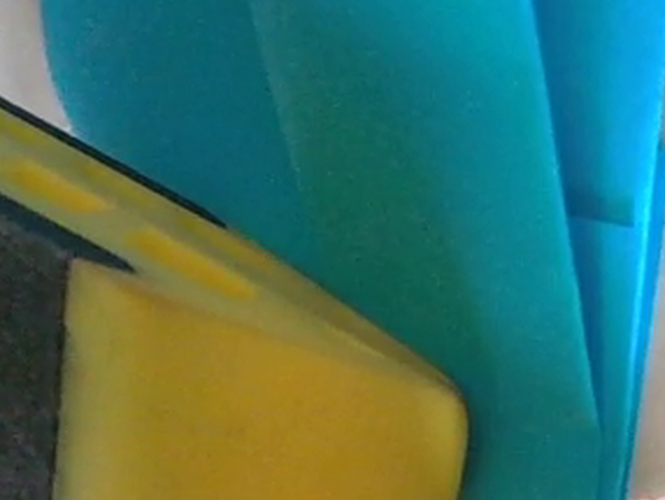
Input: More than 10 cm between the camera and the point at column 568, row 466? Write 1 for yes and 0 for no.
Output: 0
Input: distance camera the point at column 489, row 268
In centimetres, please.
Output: about 8.0 cm
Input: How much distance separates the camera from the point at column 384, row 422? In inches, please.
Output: about 2.8 in
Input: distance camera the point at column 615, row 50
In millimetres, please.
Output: about 70 mm
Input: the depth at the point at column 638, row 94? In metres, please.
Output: about 0.069 m
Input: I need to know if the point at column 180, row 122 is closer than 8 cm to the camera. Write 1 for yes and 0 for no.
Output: 0
